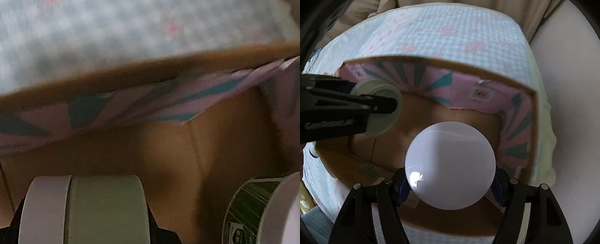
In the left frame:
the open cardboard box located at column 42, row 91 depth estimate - 90 millimetres.
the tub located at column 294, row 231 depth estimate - 120 millimetres.
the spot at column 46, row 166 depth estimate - 171 millimetres.
